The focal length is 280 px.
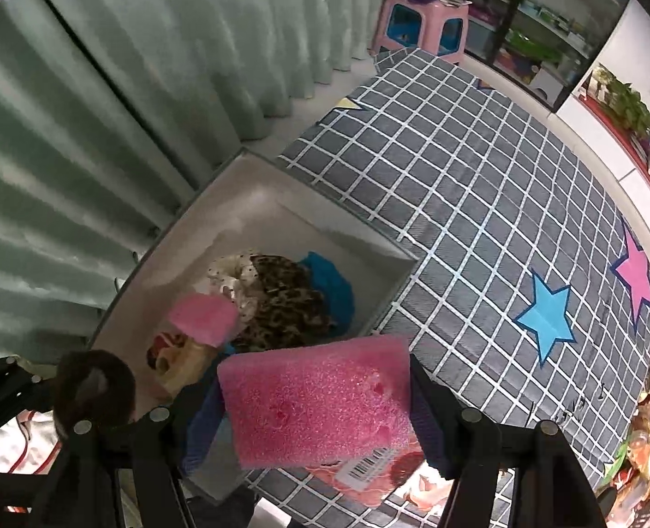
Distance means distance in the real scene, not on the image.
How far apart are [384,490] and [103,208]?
0.889 metres

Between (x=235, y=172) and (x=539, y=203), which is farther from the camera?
(x=539, y=203)

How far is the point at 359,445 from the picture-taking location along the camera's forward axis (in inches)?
3.58

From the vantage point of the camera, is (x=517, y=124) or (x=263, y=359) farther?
(x=517, y=124)

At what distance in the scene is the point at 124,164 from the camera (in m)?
0.606

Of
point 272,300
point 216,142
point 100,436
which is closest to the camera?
point 100,436

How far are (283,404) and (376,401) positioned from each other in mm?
34

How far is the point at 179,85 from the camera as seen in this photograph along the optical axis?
579 millimetres

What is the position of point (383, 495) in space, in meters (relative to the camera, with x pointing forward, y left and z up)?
(0.136, -0.040, -0.148)

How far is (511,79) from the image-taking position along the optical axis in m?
1.095

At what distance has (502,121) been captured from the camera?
15.32 inches

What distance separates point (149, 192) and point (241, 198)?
2.128 ft

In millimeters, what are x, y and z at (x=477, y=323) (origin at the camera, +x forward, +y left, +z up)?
(309, -188, -71)

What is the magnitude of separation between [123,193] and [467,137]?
2.798 ft

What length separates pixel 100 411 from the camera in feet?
0.328

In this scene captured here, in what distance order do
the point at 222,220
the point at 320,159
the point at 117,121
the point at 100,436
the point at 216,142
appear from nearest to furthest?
the point at 100,436
the point at 222,220
the point at 320,159
the point at 117,121
the point at 216,142

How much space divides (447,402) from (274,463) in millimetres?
69

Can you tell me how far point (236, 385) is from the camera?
0.093 m

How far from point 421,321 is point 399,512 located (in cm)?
24.8

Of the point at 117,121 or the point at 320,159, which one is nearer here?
the point at 320,159

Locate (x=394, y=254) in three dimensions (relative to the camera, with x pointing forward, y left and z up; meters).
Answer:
(0.250, -0.062, 0.009)

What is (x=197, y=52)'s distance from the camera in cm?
53.8

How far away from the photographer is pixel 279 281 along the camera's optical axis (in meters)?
0.248
